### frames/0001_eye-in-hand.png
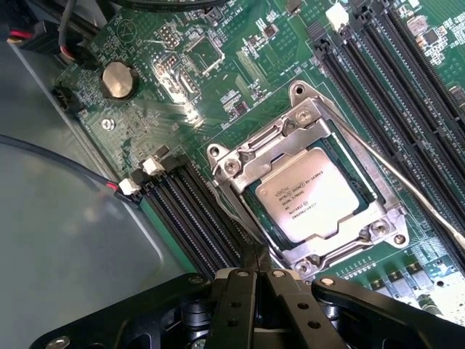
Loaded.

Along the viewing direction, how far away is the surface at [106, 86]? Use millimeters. 165
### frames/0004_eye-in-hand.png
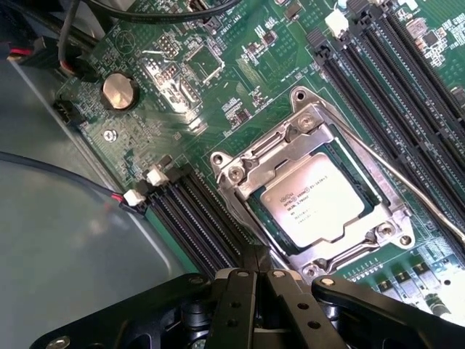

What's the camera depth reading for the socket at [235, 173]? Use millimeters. 157
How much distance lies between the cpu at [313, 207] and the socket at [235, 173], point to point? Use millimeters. 45
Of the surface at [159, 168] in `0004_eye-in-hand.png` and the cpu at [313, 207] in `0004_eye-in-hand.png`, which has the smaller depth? cpu at [313, 207] in `0004_eye-in-hand.png`
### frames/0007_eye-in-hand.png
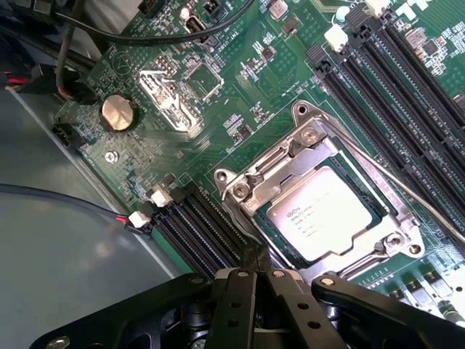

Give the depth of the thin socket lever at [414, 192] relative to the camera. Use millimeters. 130
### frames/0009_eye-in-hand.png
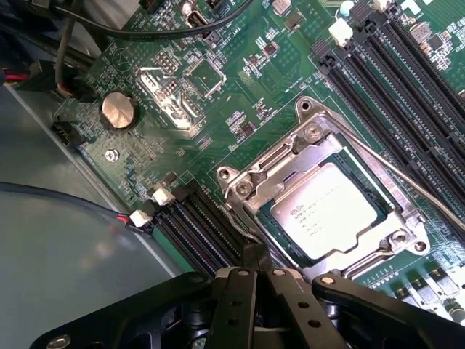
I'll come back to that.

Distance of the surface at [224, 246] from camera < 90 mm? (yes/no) no
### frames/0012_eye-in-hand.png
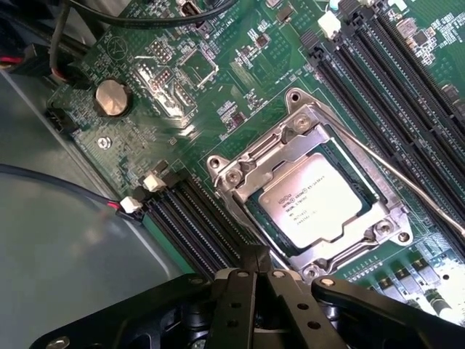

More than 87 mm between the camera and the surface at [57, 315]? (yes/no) yes
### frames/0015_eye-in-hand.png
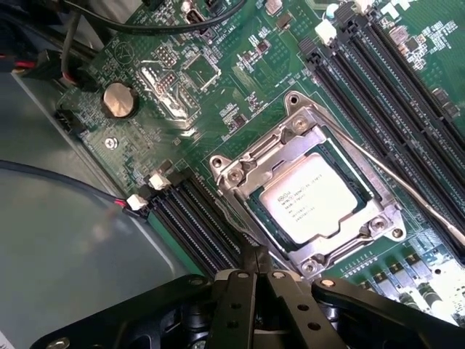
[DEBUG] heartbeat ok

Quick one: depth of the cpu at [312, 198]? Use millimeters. 155
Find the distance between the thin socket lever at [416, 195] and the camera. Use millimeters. 148
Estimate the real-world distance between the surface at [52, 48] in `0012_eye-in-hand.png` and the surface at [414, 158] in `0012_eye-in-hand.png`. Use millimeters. 183
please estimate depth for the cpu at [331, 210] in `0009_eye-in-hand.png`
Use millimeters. 144
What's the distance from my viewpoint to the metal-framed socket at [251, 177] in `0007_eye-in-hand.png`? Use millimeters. 155
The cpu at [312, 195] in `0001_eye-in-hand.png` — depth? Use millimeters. 146
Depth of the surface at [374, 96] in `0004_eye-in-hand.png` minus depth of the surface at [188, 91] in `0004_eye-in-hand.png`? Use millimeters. -24
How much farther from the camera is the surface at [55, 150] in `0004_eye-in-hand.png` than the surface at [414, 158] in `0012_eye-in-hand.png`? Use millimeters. 24
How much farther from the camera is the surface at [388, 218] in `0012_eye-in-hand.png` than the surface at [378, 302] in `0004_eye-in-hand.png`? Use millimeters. 59
